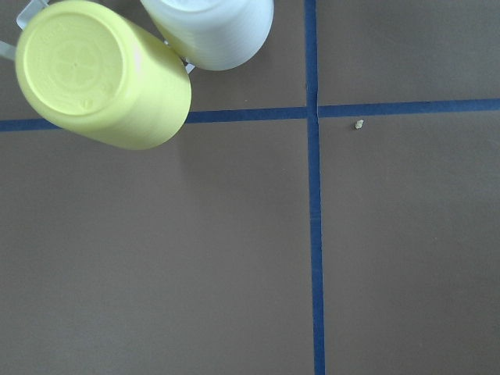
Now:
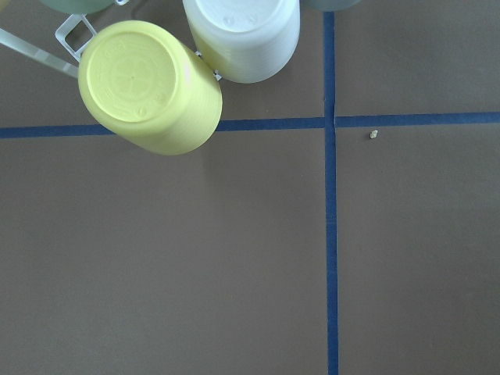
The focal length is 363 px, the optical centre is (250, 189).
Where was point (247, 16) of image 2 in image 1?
out of view
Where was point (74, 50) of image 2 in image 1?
hidden
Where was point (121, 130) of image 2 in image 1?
[67, 125]
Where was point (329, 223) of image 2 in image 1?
[313, 219]
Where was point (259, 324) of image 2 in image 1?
[241, 325]
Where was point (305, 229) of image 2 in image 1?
[288, 225]
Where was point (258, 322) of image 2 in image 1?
[241, 323]
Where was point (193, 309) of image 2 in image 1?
[172, 311]
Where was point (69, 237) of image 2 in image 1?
[40, 237]
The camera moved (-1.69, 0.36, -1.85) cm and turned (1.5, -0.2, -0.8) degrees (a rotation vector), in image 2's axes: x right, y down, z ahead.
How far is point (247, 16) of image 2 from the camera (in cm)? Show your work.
Same point in image 1: out of view, so can't triangulate
Estimated depth ≈ 17.6 cm
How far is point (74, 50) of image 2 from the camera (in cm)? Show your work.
Same point in image 1: hidden, so can't triangulate
Estimated depth ≈ 33.0 cm
